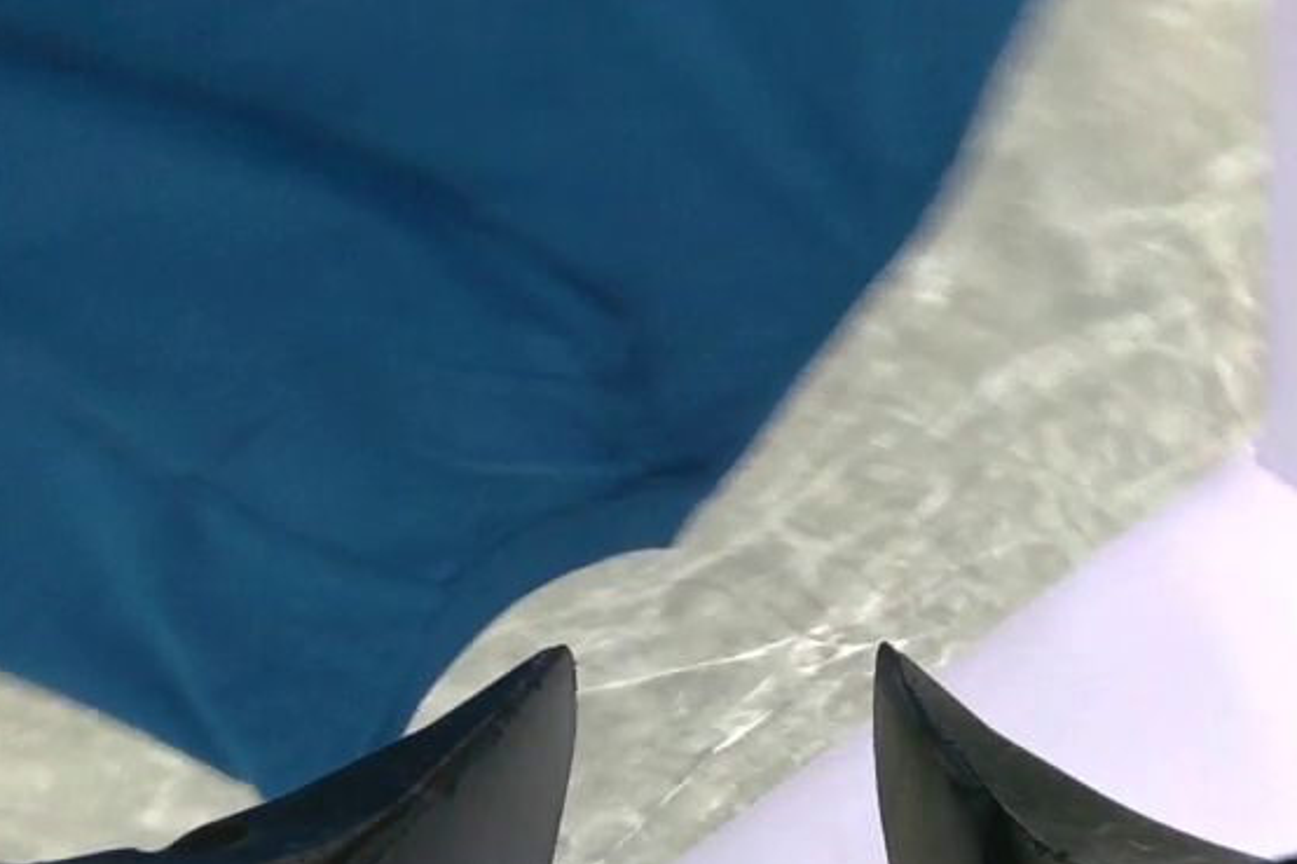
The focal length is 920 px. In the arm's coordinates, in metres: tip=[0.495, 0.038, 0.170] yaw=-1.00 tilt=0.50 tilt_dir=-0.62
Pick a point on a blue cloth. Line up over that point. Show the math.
Blue cloth: at (399, 303)
Spot straight below the gripper: (495, 309)
Offset right in the picture: about -0.025 m
Offset up in the picture: about 0.007 m
Picture right, in the arm's axes = (cos(yaw), sin(yaw)) = (cos(-1.00), sin(-1.00)) = (0.540, -0.841)
Picture up, in the arm's axes = (-sin(yaw), cos(yaw)) = (0.841, 0.540)
Move = offset right * picture right + offset up * picture up = -0.025 * (0.540, -0.841) + 0.007 * (0.841, 0.540) = (-0.008, 0.025) m
Goal = tip + move = (0.495, 0.038) + (-0.008, 0.025) = (0.487, 0.063) m
Distance to move = sqrt((-0.008)^2 + 0.025^2) = 0.026 m
Lined up already (within 0.02 m)? 0.026 >= 0.02, so no
